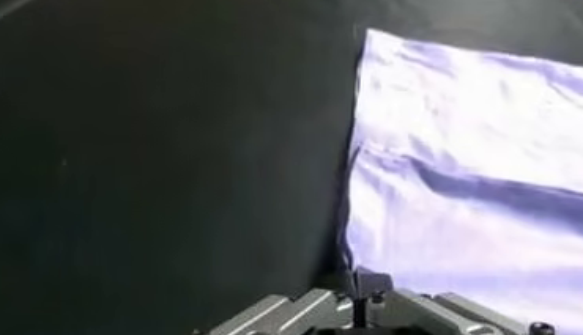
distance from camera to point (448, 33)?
477 millimeters

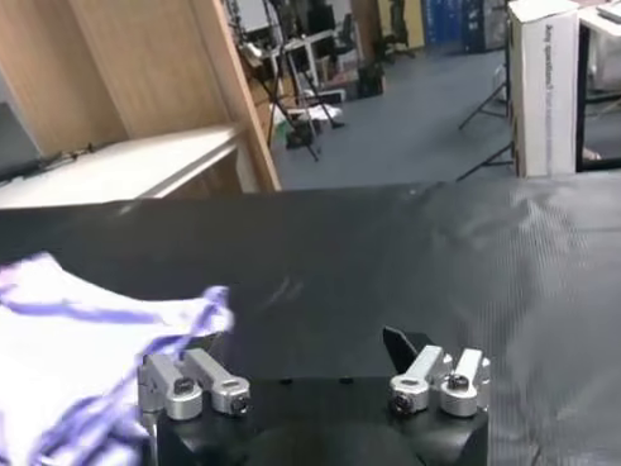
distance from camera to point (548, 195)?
459 millimeters

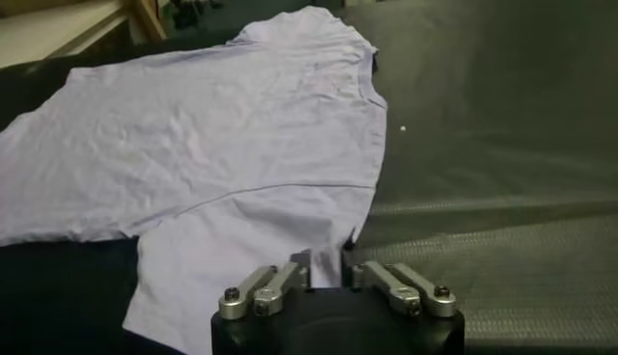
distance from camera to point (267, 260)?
259 millimeters

